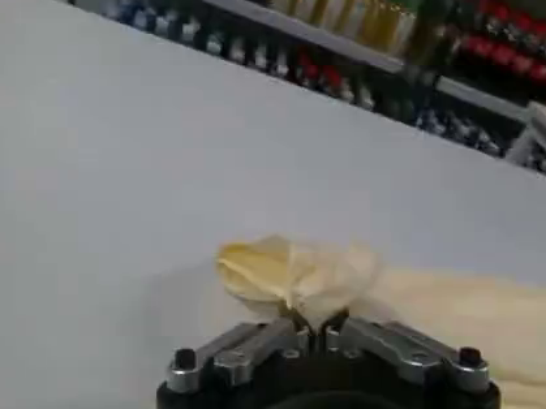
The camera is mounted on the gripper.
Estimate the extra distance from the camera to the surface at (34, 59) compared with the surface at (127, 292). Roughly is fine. Around 6 inches
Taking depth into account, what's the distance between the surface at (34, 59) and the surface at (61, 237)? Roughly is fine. Around 9 inches
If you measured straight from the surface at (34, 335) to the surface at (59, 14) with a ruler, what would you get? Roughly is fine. Around 17 inches
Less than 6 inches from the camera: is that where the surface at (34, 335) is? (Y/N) N
